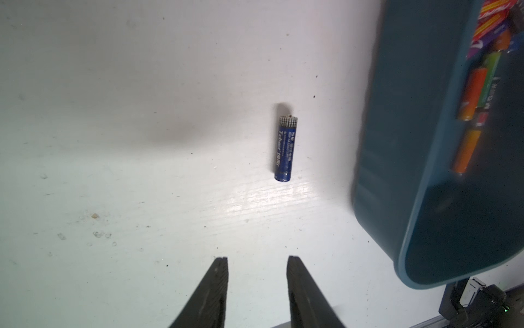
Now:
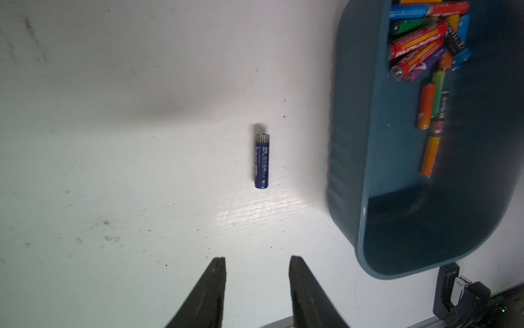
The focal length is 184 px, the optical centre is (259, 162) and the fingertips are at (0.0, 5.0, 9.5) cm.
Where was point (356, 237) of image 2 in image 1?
[398, 246]
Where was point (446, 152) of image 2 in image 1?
[484, 148]
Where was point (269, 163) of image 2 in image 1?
[293, 151]
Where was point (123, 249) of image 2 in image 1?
[116, 247]
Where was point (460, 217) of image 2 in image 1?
[496, 220]
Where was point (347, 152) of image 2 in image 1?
[393, 143]
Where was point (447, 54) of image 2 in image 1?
[506, 32]
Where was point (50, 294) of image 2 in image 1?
[27, 298]
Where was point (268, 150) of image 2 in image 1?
[294, 136]
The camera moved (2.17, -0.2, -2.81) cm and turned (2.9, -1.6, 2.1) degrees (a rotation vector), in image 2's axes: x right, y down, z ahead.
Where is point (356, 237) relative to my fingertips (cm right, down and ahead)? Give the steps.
Match in image 1: (398, 246)
Lens distortion: small
Corrected for the turn = (398, 246) rotated by (-2.9, 1.6, -2.1) degrees = (413, 254)
Shift in x = 413 - 356 = 57 px
Pixels from centre = 413 - 259 = 154 px
Depth = (focal length · move right - pixels from centre · move ahead) / shift = (184 · 2.17 - 154 · (-2.81)) / 57 = (399.28 - (-432.74)) / 57 = 832.02 / 57 = 14.6 cm
Right of the camera ≈ 7.7 cm
Down from the camera ≈ 5.6 cm
Offset = (right, down, depth) - fingertips = (7.7, 5.6, 14.6) - (0.0, 5.0, 9.5) = (7.7, 0.6, 5.1) cm
Between the fingers? no
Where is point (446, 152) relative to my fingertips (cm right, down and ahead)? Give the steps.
Match in image 1: (484, 148)
Lens distortion: small
Corrected for the turn = (484, 148) rotated by (-2.9, 1.6, -2.1) degrees = (496, 148)
Shift in x = 496 - 446 = 50 px
Pixels from centre = 496 - 259 = 237 px
Depth = (focal length · move right - pixels from centre · move ahead) / shift = (184 · 2.17 - 237 · (-2.81)) / 50 = (399.28 - (-665.97)) / 50 = 1065.25 / 50 = 21.3 cm
Right of the camera ≈ 21.8 cm
Down from the camera ≈ -1.1 cm
Offset = (right, down, depth) - fingertips = (21.8, -1.1, 21.3) - (0.0, 5.0, 9.5) = (21.8, -6.1, 11.8) cm
Between the fingers? no
